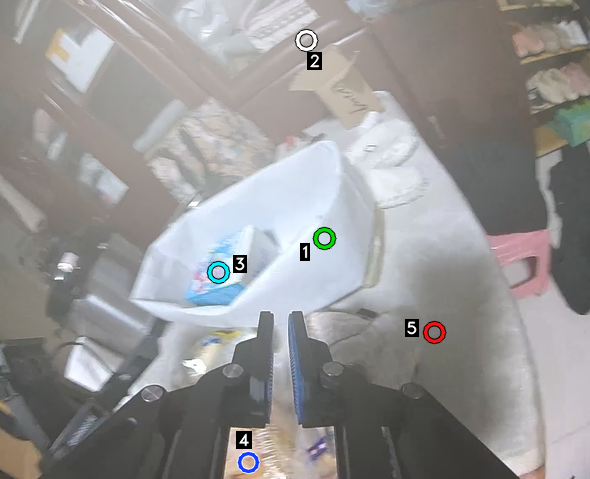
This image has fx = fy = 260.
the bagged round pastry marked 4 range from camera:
14.1 cm.
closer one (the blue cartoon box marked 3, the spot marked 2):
The blue cartoon box marked 3.
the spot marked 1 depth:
18.2 cm.
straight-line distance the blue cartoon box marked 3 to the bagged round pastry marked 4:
21.1 cm.
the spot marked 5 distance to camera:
16.8 cm.
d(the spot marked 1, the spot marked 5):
11.2 cm.
